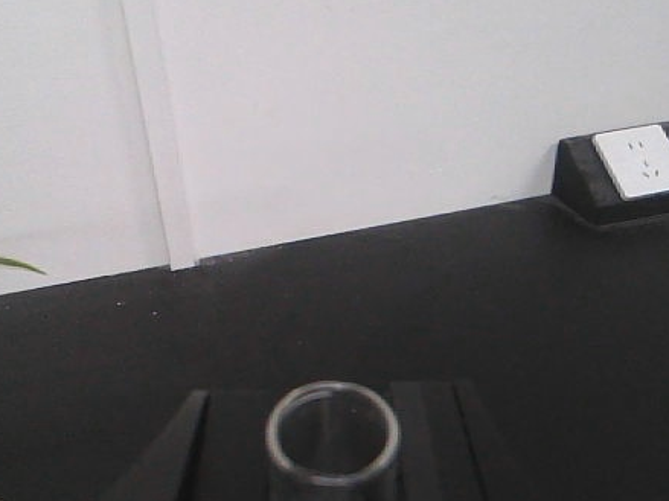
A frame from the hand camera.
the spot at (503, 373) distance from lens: 611 mm
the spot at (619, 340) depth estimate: 643 mm
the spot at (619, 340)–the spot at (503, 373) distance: 112 mm
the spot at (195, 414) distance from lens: 106 mm
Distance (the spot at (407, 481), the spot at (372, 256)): 688 mm
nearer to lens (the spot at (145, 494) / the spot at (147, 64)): the spot at (145, 494)
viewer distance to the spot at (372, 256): 779 mm
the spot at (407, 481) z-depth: 92 mm
